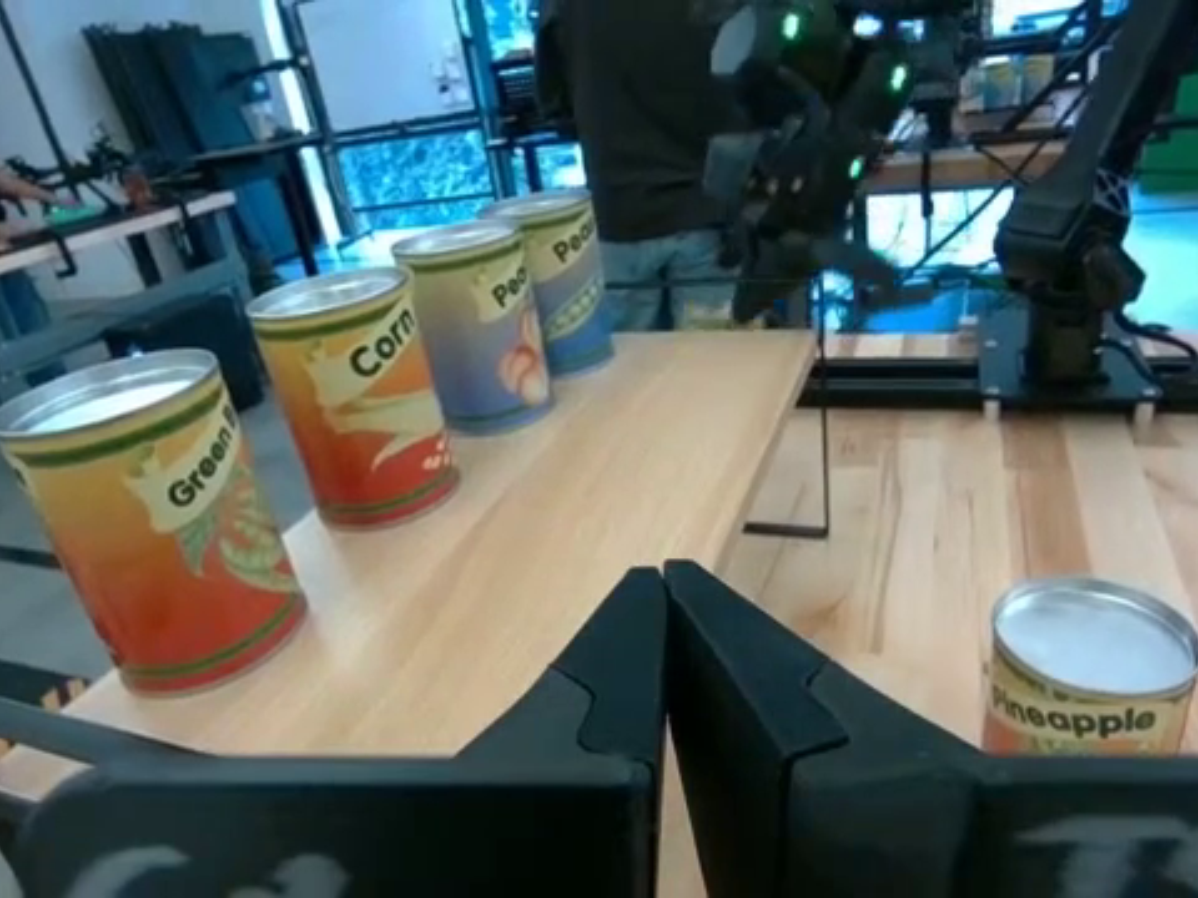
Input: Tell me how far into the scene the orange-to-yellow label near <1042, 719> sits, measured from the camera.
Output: Maybe 29.4 centimetres.
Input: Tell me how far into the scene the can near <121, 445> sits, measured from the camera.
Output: Maybe 23.3 centimetres.
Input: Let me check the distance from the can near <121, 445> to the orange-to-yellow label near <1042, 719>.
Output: Straight line: 32.4 centimetres.
